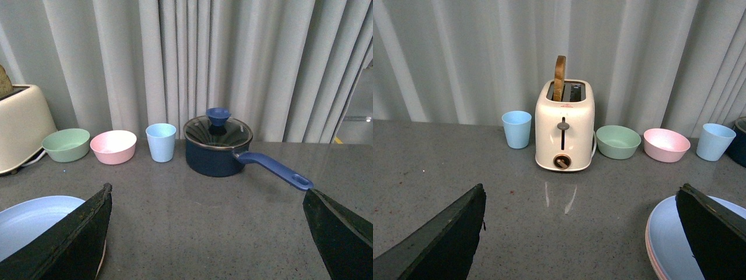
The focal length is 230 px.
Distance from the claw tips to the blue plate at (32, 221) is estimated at 439 millimetres.
